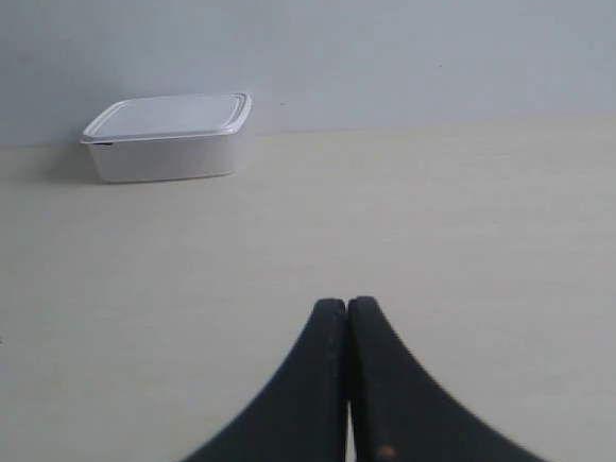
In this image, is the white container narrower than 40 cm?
Yes
